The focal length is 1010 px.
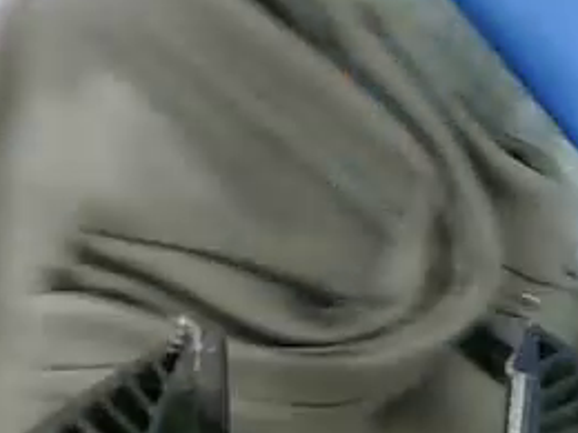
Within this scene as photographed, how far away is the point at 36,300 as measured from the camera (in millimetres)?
173

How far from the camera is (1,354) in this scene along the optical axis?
0.571 ft

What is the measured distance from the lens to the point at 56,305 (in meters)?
0.17

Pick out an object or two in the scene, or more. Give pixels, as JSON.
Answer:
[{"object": "olive shirt", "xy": [250, 152]}]

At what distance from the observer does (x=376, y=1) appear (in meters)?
0.20

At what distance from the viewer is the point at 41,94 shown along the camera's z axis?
0.17 m

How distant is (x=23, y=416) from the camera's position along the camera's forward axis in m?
0.17

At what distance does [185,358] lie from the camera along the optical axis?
0.378ft
